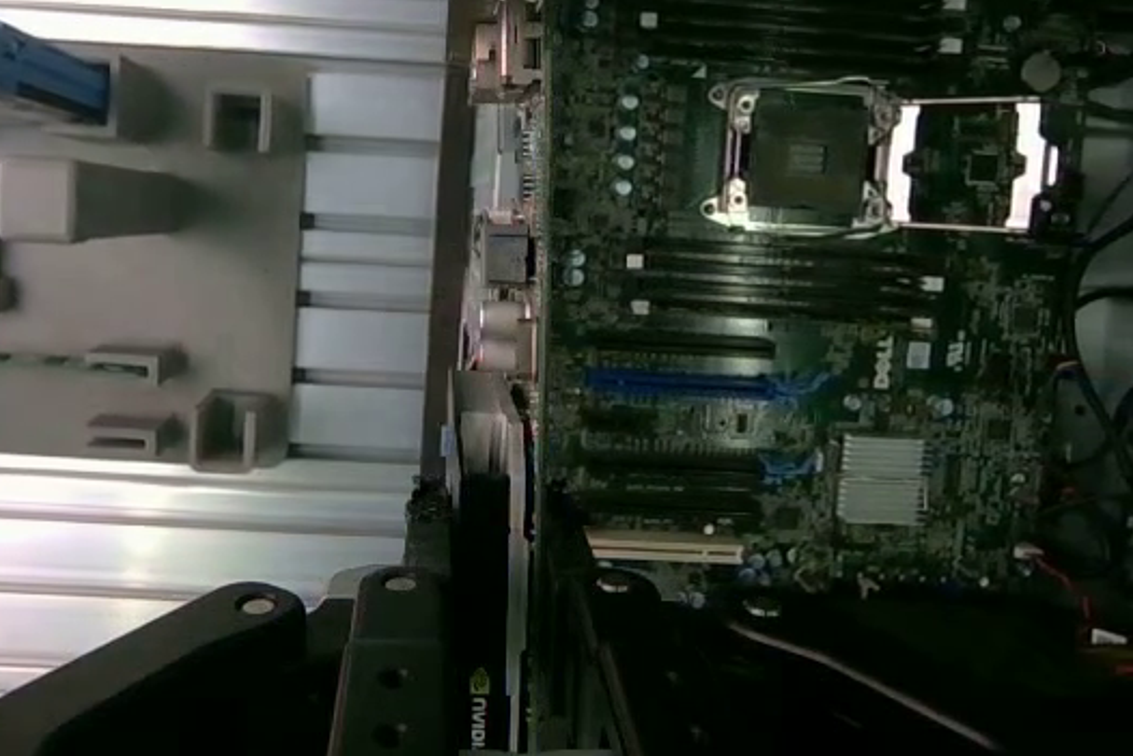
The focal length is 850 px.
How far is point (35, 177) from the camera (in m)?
0.284
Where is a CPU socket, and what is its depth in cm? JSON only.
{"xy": [806, 147], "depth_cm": 41.6}
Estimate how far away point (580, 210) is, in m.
0.416
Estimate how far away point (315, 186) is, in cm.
43.2
